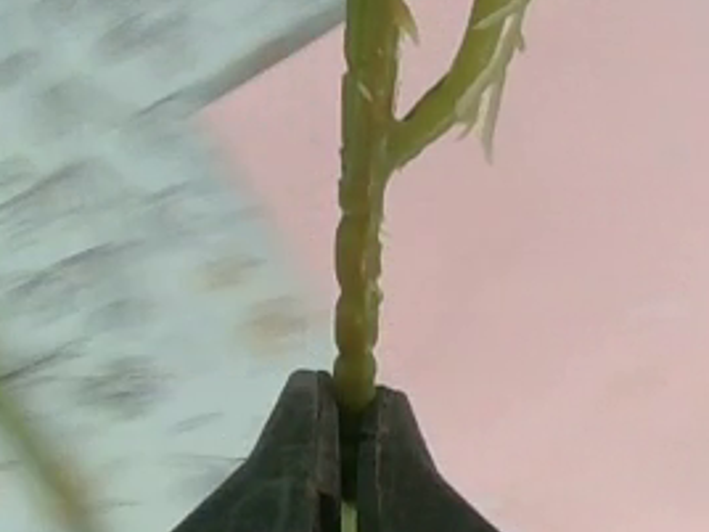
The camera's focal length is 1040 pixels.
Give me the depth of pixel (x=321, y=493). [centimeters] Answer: about 9.9 centimeters
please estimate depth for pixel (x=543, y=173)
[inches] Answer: about 10.9 inches
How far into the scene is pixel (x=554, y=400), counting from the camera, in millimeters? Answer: about 292 millimeters
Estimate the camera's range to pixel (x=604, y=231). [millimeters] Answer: about 284 millimeters
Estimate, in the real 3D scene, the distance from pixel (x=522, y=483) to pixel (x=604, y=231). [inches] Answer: about 2.9 inches
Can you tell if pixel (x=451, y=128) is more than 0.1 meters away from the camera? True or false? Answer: true
